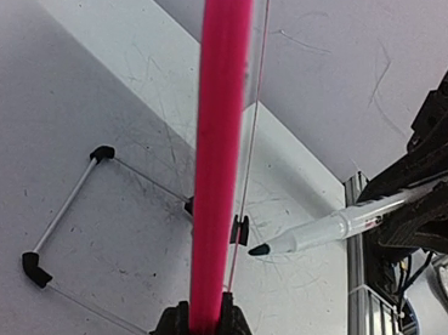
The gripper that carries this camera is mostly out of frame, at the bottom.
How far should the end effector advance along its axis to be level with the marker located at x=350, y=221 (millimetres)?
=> 38 millimetres ahead.
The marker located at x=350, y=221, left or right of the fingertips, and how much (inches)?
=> Just about 1.9 inches right.
